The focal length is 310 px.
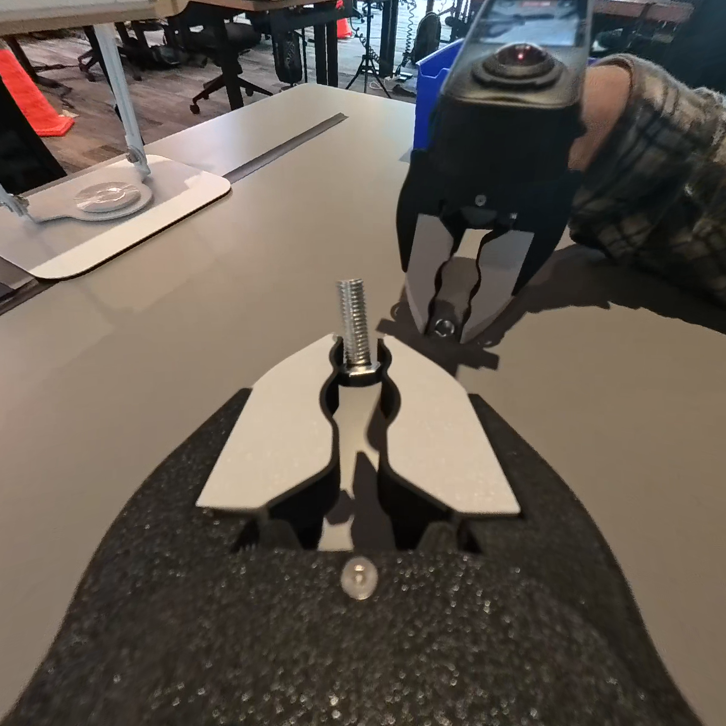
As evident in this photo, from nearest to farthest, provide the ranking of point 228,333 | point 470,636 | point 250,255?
point 470,636
point 228,333
point 250,255

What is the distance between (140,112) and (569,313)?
3.65m

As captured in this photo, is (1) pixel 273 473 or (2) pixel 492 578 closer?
(2) pixel 492 578

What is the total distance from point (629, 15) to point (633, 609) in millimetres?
1826

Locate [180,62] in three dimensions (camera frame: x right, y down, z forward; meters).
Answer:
(-1.989, -3.278, 3.399)

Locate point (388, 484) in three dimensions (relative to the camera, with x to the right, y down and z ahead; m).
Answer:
(0.006, 0.028, 0.072)

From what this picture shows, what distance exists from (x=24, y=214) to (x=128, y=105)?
0.15m

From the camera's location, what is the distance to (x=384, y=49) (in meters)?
3.36

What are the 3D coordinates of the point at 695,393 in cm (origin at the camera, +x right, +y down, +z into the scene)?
(24.9, 2.3, 23.4)

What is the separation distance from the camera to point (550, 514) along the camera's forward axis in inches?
2.48

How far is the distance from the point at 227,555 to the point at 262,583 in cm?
1.1

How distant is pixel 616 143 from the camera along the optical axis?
0.703 ft

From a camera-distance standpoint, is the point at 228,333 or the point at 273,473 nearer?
the point at 273,473

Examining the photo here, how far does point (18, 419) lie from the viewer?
199 mm

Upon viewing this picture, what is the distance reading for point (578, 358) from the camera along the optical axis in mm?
250

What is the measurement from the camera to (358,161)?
1.484 feet

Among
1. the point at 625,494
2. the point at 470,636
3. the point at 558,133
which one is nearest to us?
the point at 470,636

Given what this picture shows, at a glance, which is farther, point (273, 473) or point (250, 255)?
point (250, 255)

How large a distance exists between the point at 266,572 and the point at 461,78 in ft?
0.45

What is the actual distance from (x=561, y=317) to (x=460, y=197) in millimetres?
162

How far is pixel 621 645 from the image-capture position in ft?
0.15

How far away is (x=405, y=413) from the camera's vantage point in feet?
0.28

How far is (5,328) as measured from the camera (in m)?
0.24
